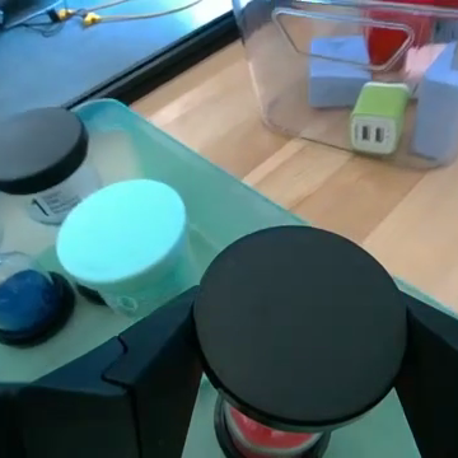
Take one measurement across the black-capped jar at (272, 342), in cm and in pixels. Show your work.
Real size: about 4.3 cm
Opposite edges: (197, 342), (405, 342)
Size in the image = 405 - 197 = 208 px
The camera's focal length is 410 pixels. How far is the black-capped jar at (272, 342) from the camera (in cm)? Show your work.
Depth = focal length * real size / size in the image = 410 * 4.3 / 208 = 8.5 cm
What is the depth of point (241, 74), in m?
0.371
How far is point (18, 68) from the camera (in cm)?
225.8
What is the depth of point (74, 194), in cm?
17.3
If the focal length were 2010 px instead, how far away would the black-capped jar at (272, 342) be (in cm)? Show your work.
Depth = focal length * real size / size in the image = 2010 * 4.3 / 208 = 41.6 cm
